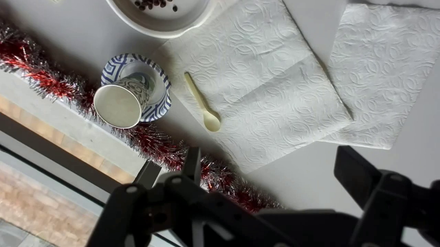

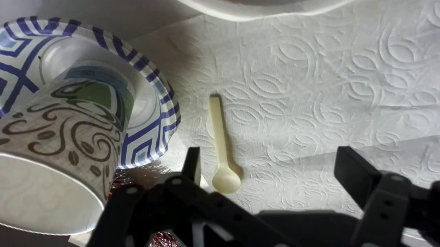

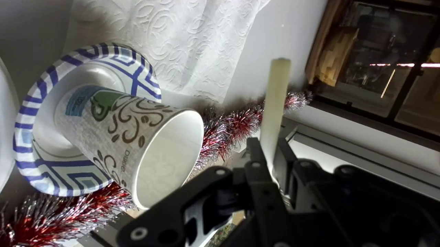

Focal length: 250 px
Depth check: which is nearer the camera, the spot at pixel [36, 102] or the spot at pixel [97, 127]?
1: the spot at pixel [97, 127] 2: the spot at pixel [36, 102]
2
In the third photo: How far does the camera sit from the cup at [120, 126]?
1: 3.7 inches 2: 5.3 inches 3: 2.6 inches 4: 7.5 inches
4
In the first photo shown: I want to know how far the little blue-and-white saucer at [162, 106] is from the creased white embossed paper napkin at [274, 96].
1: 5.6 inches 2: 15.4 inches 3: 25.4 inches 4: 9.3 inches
4
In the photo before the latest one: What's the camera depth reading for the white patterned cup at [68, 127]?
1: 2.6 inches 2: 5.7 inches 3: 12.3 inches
2
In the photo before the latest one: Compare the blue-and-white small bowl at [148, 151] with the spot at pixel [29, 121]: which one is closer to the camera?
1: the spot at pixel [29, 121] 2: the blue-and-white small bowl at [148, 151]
1
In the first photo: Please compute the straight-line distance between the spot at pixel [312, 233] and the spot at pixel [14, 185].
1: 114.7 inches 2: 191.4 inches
1
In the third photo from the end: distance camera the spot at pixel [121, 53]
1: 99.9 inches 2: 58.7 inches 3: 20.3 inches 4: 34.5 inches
3
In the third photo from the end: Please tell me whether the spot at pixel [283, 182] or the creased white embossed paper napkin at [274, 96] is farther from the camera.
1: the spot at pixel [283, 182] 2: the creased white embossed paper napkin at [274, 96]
1
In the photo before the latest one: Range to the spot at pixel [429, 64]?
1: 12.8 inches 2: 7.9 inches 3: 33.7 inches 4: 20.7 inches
2
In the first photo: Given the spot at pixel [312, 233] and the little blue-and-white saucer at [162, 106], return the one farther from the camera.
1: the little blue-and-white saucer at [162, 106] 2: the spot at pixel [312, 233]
1
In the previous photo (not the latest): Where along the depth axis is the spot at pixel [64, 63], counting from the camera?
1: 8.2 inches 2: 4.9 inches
1
